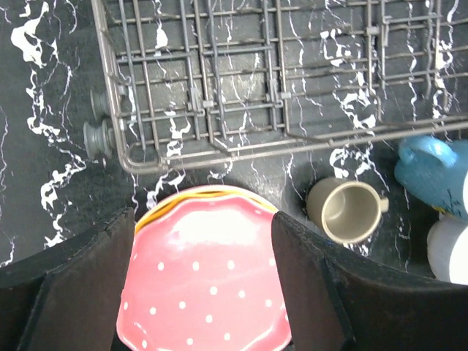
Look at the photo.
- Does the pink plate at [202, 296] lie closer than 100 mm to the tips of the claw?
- nope
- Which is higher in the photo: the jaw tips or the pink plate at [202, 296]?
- the jaw tips
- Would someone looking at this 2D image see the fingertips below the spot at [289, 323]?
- nope
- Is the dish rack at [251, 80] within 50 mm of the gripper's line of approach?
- nope
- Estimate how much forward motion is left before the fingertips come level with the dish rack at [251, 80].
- 21.2 cm
